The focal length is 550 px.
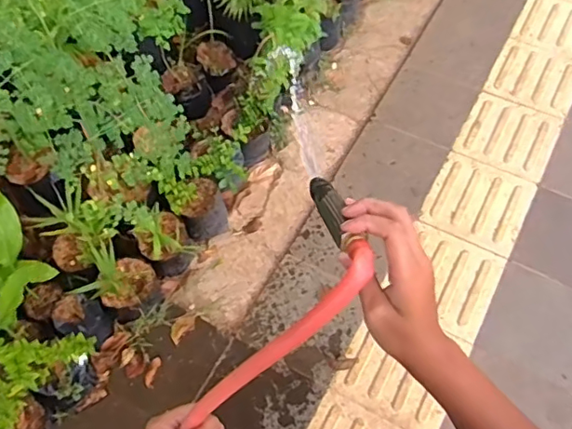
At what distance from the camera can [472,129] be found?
5.865 feet

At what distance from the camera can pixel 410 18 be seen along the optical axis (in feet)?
6.767

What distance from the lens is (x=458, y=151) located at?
175.3 cm

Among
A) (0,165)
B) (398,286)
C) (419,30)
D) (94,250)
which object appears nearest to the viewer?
(398,286)

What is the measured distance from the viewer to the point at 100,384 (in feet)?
4.783

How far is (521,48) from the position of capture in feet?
6.360

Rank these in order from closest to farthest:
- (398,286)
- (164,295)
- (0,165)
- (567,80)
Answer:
1. (398,286)
2. (0,165)
3. (164,295)
4. (567,80)

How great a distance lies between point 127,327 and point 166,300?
12.8 centimetres

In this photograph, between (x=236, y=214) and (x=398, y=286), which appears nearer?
(x=398, y=286)

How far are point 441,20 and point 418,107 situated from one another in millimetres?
455

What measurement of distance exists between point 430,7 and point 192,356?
1.516 metres

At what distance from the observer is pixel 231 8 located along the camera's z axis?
5.589 feet

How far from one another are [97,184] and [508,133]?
1.266 meters

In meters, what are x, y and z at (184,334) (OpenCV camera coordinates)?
(-0.282, 0.334, 1.517)

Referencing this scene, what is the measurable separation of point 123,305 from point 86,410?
0.960 ft

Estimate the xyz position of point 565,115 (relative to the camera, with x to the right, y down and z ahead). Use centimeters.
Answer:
(91.5, -32.2, 180.9)

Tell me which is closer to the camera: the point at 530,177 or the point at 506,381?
the point at 506,381

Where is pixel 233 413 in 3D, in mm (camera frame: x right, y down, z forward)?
(-133, 510, 1394)

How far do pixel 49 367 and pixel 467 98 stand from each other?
4.957 feet

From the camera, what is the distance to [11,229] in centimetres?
137.9

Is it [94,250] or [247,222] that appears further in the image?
[247,222]

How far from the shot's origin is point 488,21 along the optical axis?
201.6 cm

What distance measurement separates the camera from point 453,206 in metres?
1.675
